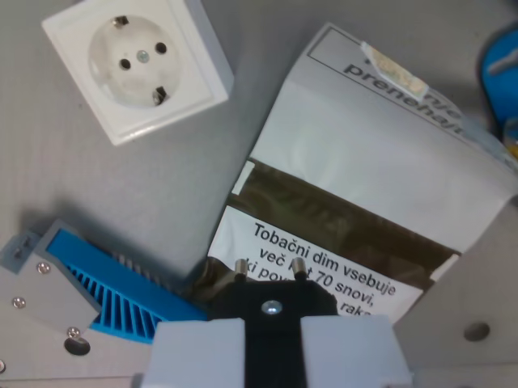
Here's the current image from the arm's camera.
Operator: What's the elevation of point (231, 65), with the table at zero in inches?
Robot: roughly 0.0 inches
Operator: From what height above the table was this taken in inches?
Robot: roughly 10.7 inches
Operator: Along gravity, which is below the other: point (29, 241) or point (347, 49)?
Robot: point (29, 241)
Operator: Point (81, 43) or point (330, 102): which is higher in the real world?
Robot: point (81, 43)
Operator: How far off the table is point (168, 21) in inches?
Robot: roughly 2.0 inches
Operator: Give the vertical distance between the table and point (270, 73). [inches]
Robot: roughly 0.0 inches
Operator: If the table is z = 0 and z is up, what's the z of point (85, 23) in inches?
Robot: roughly 2.0 inches
